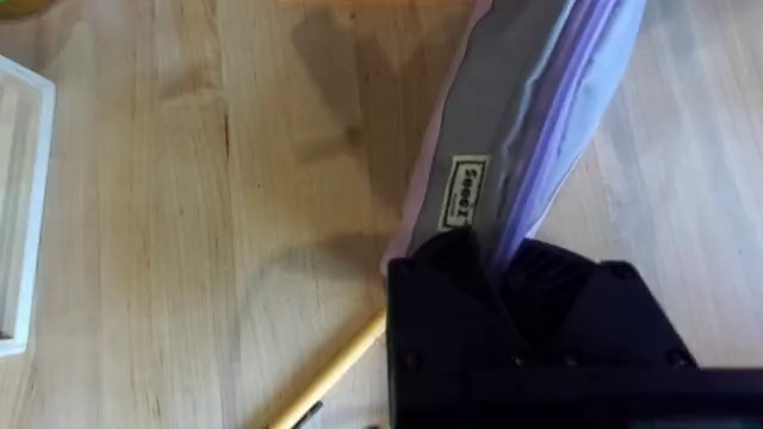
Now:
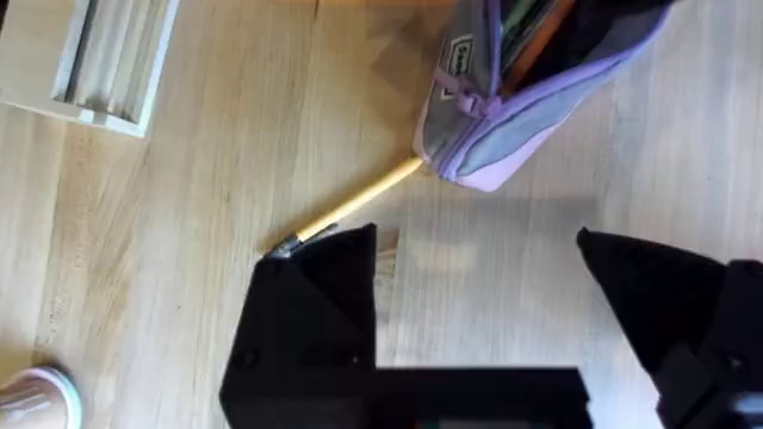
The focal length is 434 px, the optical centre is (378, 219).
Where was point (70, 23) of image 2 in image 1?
out of view
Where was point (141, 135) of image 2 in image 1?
[20, 350]
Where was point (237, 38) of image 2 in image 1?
[133, 196]
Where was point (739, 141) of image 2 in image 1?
[756, 200]
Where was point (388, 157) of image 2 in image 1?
[361, 306]
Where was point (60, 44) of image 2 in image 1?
out of view
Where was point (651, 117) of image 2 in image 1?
[652, 193]
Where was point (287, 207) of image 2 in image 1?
[242, 403]
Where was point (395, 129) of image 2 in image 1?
[360, 268]
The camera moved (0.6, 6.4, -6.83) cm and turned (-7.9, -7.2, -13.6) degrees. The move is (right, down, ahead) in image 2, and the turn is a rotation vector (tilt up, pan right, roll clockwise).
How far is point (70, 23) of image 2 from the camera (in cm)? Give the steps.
Match in image 1: out of view, so can't triangulate
Depth by eye ≈ 33.2 cm
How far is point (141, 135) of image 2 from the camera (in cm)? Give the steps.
Match in image 1: (20, 350)
Lens distortion: small
Corrected for the turn = (20, 350) rotated by (7.9, 7.2, 13.6) degrees = (97, 207)
Parallax in y = 207 - 135 = 72 px
Pixels from centre = 207 - 219 = -12 px
Depth = (focal length * move down - pixels from centre * move ahead) / parallax = (434 * 6.4 - (-12) * (-6.83)) / 72 = (2777.6 - 81.96) / 72 = 2695.64 / 72 = 37.4 cm
